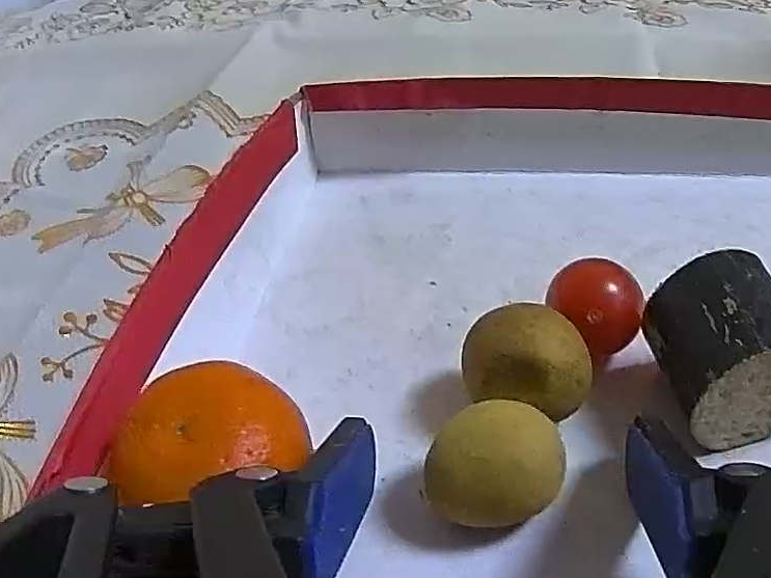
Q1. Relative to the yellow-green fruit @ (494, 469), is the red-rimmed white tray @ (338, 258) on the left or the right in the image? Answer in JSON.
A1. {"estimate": "left"}

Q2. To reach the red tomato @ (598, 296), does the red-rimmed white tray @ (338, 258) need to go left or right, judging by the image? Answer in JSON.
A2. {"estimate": "right"}

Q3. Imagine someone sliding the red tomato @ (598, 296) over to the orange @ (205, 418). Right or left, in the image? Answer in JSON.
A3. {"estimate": "left"}

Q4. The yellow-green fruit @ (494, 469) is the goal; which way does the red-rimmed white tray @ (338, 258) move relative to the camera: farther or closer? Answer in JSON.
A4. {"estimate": "closer"}

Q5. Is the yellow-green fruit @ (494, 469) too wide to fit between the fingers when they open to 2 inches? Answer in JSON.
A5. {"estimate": false}

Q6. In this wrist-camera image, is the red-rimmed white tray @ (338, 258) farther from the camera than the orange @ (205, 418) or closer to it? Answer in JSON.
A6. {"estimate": "farther"}

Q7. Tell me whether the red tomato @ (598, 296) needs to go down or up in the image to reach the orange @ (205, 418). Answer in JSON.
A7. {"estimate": "down"}

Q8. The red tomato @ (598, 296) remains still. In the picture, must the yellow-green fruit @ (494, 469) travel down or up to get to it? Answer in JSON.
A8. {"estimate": "up"}

